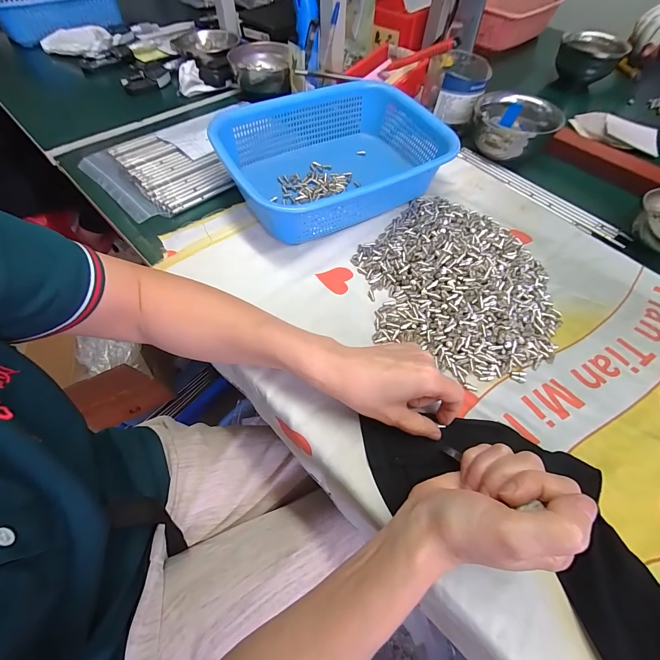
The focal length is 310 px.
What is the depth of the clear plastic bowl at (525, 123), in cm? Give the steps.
Edge pixels: (472, 120), (566, 120)
Physical span ≈ 14.7 cm
Apparent span = 566 - 472 = 94 px
Distance from the camera = focal length · physical span / apparent span = 310 · 14.7 / 94 = 48.5 cm
